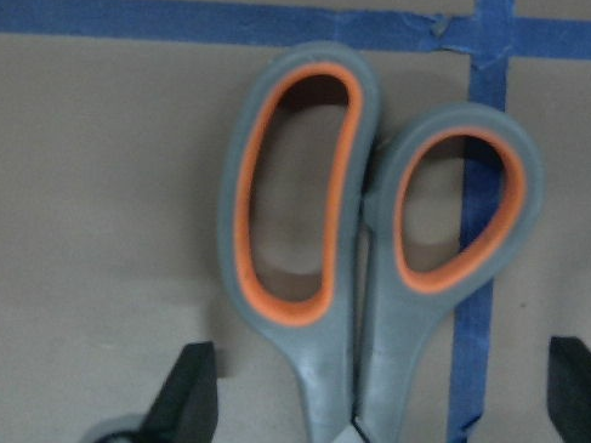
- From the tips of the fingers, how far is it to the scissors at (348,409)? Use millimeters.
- About 19mm straight-line.
